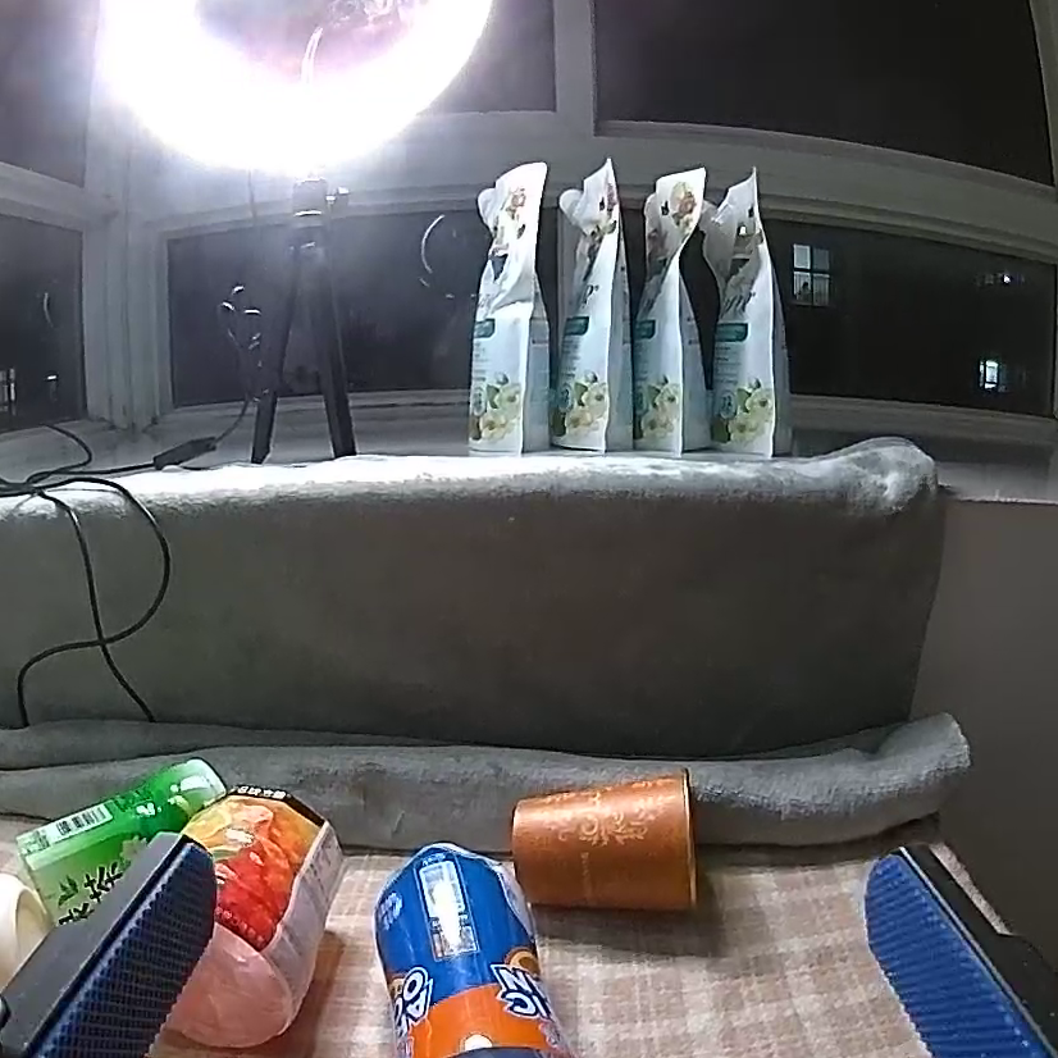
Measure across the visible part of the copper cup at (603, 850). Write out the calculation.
Physical size ≈ 5.9 cm
Edges: (595, 786), (612, 909)
Size in the image = √((612 - 595)² + (909 - 786)²) = 124 px
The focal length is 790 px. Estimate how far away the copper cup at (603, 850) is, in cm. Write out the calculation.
Distance = focal length × physical size / size in the image = 790 × 5.9 / 124 = 37.6 cm
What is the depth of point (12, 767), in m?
0.434
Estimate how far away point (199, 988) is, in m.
0.261
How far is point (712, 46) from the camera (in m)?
0.977
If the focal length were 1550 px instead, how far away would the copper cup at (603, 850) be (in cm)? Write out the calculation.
Distance = focal length × physical size / size in the image = 1550 × 5.9 / 124 = 73.8 cm
